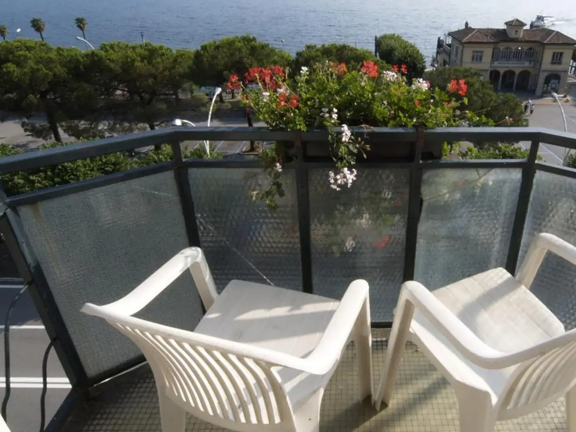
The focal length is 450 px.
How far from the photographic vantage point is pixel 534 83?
40.1 m

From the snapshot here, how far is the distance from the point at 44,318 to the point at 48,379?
1053 centimetres

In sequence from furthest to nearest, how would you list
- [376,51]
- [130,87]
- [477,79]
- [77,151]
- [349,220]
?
[376,51]
[130,87]
[477,79]
[349,220]
[77,151]

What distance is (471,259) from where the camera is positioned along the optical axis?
2289 millimetres

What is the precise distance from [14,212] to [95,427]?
1055mm

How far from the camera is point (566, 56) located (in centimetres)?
3795

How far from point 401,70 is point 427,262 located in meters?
1.03

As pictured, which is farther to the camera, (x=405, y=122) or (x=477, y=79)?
(x=477, y=79)

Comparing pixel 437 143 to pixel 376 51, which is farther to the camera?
pixel 376 51

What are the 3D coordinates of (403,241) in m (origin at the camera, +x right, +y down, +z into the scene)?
(0.60, 0.13, 2.25)

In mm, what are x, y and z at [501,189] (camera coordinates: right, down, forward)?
(1047, -129, 2053)

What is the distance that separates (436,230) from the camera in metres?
2.20

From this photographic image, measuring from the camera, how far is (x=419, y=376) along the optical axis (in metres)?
2.26

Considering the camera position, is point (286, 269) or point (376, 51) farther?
point (376, 51)

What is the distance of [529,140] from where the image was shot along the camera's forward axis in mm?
1818

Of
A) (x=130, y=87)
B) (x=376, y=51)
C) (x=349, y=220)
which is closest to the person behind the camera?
(x=349, y=220)

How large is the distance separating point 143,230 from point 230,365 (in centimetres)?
108

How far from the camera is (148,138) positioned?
189cm

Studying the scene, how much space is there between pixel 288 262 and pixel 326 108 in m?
0.87

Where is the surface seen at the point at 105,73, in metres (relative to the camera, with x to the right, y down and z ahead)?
(-8.53, -6.99, 23.28)

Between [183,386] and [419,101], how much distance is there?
4.73ft

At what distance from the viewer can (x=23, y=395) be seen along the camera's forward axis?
30.5ft

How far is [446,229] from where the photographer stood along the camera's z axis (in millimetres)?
2195
